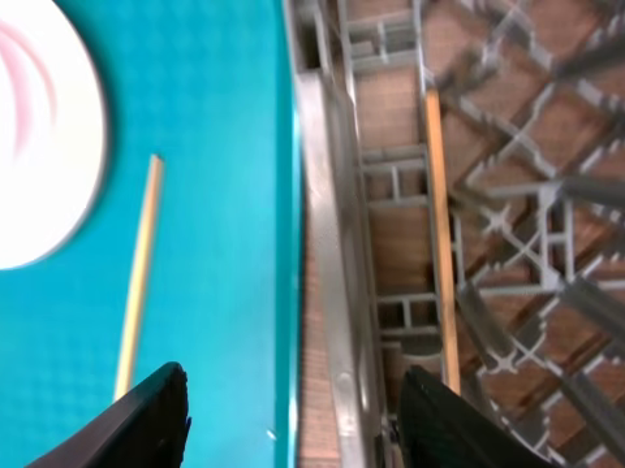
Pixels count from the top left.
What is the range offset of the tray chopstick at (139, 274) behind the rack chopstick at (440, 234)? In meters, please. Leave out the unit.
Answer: 0.039
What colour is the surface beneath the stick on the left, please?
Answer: It is a bright turquoise blue.
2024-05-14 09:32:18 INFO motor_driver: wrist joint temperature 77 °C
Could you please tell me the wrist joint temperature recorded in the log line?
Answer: The recorded wrist joint temperature is 77 °C.
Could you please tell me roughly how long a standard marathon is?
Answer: About 42.2 kilometres.
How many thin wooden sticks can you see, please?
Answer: Two sticks.
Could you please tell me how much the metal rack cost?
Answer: Can't tell from the photo.
